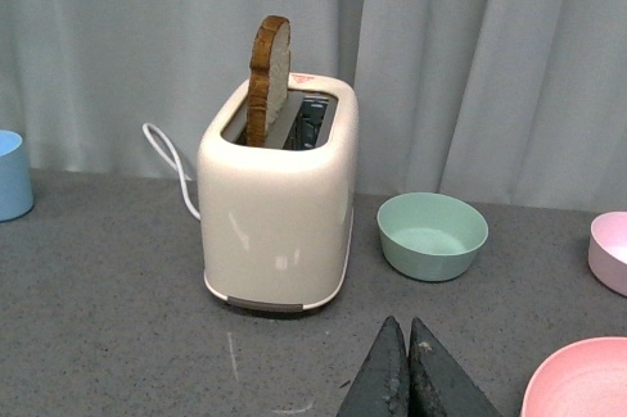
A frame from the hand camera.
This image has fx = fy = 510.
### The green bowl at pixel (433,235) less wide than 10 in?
Yes.

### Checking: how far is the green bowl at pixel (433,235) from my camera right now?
60.4 cm.

